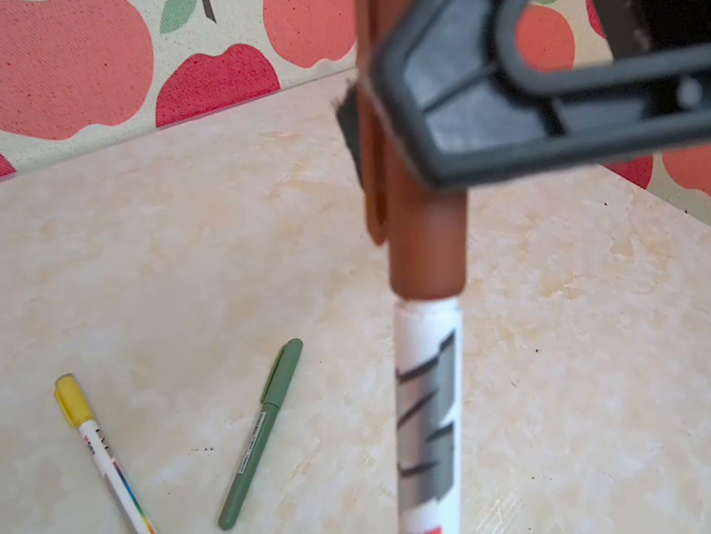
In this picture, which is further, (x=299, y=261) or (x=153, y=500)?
(x=299, y=261)

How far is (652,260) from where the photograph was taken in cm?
49.9

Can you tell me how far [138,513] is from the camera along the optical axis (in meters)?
0.301

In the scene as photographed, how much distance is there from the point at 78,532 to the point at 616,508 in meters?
0.352

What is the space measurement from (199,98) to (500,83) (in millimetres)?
677

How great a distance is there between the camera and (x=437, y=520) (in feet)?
0.223

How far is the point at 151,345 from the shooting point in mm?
398

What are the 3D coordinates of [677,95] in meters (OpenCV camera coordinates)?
(0.037, -0.019, 0.051)

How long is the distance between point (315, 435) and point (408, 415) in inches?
11.76

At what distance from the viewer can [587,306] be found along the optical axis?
44.6 cm

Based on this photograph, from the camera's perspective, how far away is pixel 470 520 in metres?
0.304

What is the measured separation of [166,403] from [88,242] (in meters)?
0.188

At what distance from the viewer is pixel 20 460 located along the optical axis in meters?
0.333

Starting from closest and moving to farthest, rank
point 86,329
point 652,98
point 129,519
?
1. point 652,98
2. point 129,519
3. point 86,329

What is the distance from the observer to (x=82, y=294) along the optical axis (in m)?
0.431

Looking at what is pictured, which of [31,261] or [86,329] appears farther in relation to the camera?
[31,261]

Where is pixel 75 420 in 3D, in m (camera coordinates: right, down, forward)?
(-0.184, 0.098, 0.346)

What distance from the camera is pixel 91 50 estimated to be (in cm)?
56.6

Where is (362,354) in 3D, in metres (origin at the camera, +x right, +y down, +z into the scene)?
(0.008, 0.069, 0.398)

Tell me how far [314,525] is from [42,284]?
29.9 centimetres

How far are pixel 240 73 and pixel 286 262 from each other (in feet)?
1.107

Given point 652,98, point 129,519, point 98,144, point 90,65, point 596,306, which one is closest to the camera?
point 652,98

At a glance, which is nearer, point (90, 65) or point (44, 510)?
point (44, 510)
